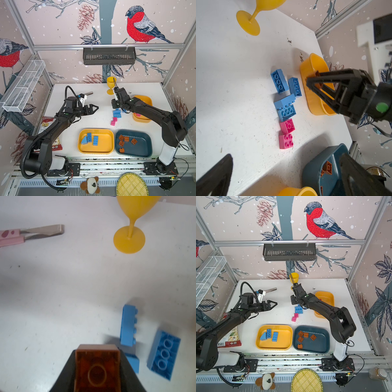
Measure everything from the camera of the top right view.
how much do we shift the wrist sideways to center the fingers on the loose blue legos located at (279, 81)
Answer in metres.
left by 0.017

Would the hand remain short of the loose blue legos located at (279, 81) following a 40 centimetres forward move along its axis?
No.

